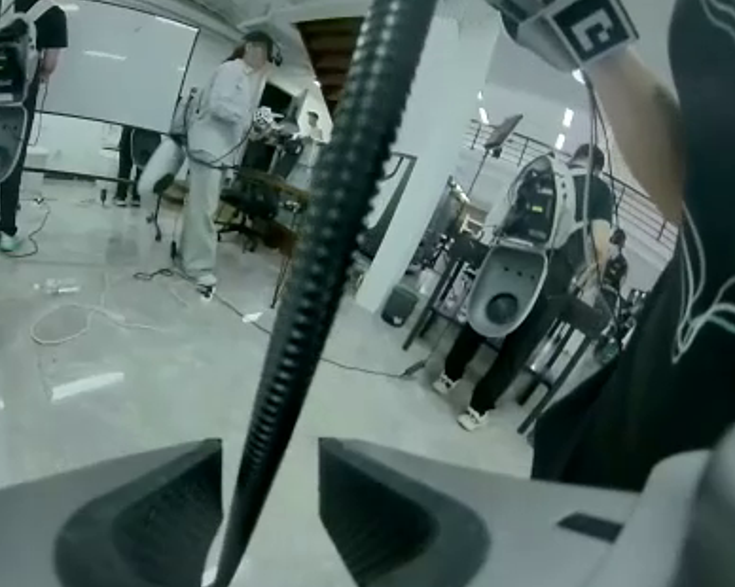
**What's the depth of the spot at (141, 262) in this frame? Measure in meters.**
It's about 1.4 meters away.

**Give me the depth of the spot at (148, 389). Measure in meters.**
I'd say 0.7 meters.

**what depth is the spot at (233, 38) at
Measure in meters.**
Depth: 2.9 meters.

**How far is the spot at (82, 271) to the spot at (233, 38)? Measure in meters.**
Roughly 3.9 meters.

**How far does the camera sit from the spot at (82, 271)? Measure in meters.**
1.0 meters or so.

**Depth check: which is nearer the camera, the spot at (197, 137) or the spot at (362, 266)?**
The spot at (197, 137) is in front.

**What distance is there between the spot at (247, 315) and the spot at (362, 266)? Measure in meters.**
Around 1.3 meters, point to point.

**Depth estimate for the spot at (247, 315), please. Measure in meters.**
Close to 1.5 meters.

